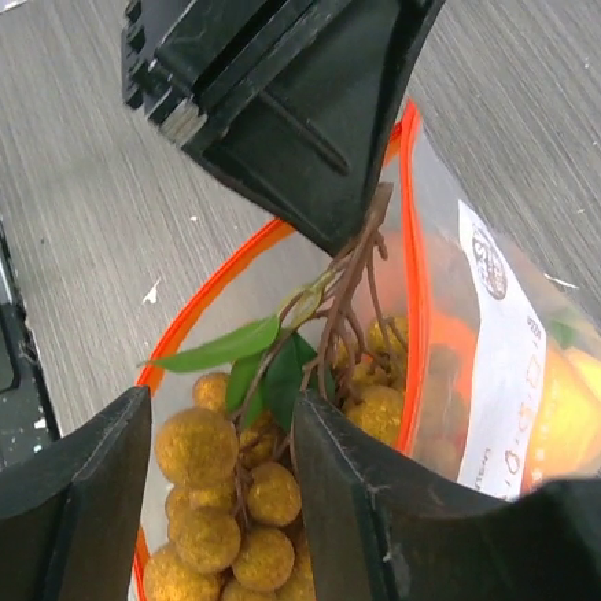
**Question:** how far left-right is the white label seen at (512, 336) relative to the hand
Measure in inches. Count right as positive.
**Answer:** 4.0

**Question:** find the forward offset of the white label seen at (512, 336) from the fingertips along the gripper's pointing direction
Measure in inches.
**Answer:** 1.4

